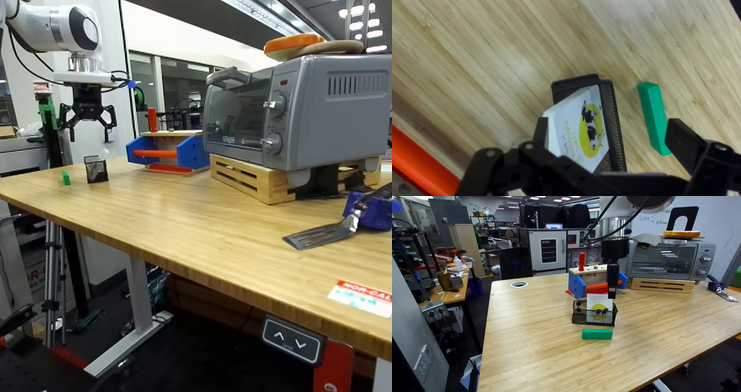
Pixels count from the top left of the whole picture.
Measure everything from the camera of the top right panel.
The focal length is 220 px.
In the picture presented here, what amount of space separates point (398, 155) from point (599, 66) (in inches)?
8.72

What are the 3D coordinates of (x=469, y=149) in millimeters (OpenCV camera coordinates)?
(-117, 63, 264)

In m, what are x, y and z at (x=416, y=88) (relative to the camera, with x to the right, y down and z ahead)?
(-0.167, -0.011, 0.243)

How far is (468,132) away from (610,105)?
173mm

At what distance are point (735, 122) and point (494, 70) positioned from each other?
12.97 inches

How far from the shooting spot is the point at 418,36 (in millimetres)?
233

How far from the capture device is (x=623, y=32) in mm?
259

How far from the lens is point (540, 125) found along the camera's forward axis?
0.461 feet

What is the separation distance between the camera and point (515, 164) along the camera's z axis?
0.11 m

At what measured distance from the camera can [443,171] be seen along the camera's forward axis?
0.22 m

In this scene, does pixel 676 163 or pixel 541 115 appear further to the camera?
pixel 676 163

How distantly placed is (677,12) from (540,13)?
0.535 ft

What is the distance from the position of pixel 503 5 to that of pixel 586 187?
0.723 ft

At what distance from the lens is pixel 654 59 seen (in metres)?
0.27

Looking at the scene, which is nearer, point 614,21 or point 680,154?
point 680,154

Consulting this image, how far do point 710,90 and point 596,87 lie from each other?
6.33 inches

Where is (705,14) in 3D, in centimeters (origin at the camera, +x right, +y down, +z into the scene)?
(16.9, -10.3, 26.4)

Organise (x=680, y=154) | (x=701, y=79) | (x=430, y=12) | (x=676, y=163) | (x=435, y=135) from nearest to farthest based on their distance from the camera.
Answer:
(x=680, y=154) → (x=430, y=12) → (x=435, y=135) → (x=701, y=79) → (x=676, y=163)

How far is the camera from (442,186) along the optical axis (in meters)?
0.19

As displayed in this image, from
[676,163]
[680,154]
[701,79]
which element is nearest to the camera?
[680,154]

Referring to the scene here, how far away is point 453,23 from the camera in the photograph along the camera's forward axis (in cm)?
23.5

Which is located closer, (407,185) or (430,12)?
(430,12)

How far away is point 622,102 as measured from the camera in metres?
0.28
